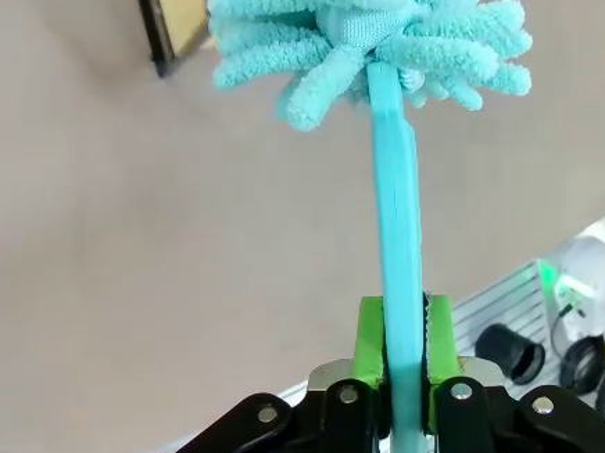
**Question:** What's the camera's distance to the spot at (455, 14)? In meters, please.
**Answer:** 0.112 meters

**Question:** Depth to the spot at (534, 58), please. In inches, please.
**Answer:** 23.2 inches

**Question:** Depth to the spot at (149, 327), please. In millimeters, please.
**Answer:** 505 millimeters

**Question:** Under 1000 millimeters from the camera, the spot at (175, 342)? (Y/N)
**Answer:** Y

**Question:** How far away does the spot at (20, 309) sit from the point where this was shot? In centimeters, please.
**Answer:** 45.5 centimeters

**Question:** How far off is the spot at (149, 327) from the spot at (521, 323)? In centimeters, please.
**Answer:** 67.5 centimeters

